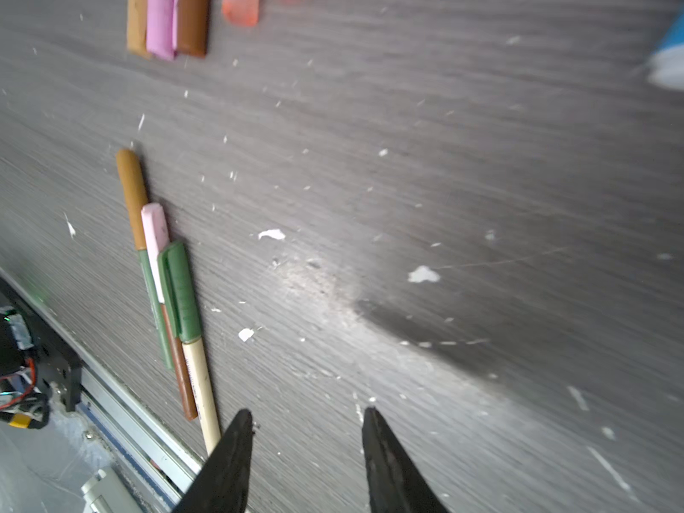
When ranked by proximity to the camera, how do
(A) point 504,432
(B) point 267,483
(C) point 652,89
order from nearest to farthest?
(C) point 652,89 → (A) point 504,432 → (B) point 267,483

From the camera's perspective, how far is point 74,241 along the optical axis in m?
0.220

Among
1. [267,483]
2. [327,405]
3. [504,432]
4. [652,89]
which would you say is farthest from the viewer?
[267,483]

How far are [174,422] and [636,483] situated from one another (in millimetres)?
256

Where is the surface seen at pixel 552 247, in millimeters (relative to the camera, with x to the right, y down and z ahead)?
(70, -3, 106)

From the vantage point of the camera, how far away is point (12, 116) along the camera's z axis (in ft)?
0.733

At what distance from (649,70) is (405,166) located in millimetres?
68

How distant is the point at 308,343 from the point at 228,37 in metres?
0.148

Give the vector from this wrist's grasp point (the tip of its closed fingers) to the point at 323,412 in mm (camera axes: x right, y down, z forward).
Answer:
(1, 27, 60)

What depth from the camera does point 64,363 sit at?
0.240 metres

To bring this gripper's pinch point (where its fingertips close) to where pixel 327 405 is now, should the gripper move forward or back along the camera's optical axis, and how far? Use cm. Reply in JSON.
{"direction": "forward", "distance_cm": 5.8}

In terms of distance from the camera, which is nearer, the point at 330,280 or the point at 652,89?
the point at 652,89

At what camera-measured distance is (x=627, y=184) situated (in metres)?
0.097

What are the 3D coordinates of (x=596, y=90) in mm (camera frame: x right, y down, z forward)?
(75, -46, 95)

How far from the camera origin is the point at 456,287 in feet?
0.389

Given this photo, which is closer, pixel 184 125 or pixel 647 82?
pixel 647 82

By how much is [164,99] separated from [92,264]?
149 millimetres

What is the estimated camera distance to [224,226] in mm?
156

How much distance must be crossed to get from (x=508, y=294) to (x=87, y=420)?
1.192 ft

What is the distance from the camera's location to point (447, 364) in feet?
0.410

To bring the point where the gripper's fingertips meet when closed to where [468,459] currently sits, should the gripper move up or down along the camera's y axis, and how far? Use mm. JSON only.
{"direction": "down", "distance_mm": 30}

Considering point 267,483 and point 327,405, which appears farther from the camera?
point 267,483

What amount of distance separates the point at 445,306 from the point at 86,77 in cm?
26.0

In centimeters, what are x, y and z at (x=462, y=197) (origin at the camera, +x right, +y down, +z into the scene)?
(4.4, -2.0, 11.2)

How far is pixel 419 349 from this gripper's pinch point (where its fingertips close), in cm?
5.8

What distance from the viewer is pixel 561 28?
0.095 meters

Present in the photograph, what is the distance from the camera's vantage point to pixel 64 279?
0.777 ft
